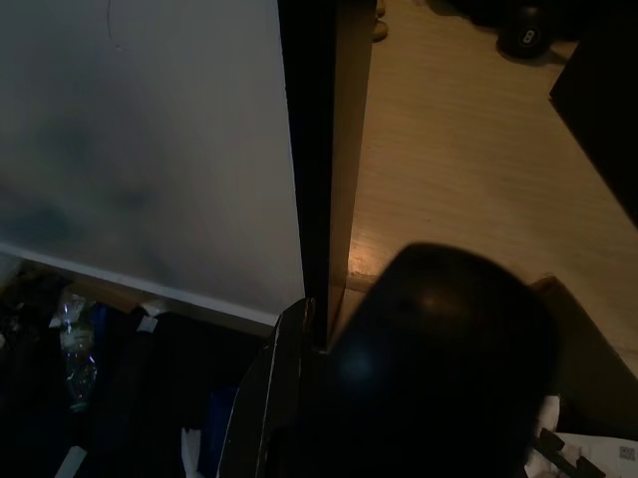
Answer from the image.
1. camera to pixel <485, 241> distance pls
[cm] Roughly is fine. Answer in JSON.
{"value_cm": 82}
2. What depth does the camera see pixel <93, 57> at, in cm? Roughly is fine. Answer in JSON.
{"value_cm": 26}
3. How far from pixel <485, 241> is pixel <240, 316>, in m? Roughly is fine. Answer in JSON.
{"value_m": 0.52}
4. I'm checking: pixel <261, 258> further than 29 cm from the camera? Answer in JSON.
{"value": true}
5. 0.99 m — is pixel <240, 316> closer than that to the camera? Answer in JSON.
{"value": true}
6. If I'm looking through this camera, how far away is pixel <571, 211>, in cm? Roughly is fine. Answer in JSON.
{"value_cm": 86}
